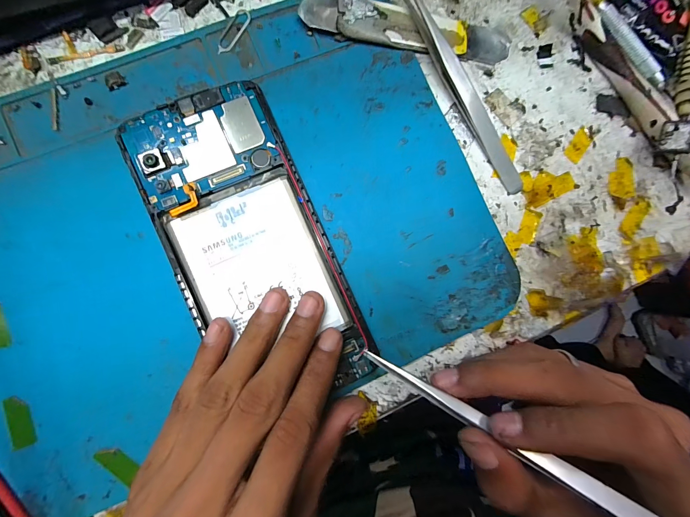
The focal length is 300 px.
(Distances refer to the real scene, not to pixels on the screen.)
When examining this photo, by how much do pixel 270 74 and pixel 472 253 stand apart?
141mm

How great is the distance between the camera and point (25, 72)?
0.489ft

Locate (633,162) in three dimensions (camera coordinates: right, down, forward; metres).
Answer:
(0.167, -0.055, 0.175)

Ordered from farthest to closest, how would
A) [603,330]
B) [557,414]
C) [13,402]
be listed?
[603,330] > [13,402] > [557,414]

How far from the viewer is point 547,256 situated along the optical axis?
0.537ft

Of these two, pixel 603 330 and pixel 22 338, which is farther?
pixel 603 330

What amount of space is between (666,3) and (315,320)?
0.263 meters

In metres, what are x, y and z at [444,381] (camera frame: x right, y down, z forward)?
(0.042, 0.052, 0.128)

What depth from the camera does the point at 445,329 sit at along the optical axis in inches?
6.13

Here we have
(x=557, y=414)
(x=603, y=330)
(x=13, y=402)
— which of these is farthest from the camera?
(x=603, y=330)

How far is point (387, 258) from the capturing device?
158 millimetres

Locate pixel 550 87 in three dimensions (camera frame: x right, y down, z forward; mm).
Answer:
(118, -99, 174)

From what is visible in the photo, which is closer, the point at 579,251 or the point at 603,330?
the point at 579,251

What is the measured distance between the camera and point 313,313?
134 millimetres

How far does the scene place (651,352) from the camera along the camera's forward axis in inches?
41.95

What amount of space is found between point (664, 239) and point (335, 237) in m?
0.189

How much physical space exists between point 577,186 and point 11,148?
29.3 centimetres

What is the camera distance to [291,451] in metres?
0.108

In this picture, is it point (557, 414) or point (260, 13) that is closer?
point (557, 414)

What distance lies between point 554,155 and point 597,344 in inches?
47.30

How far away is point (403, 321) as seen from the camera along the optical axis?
15.6cm

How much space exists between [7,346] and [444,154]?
0.763ft

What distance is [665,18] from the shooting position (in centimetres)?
17.3
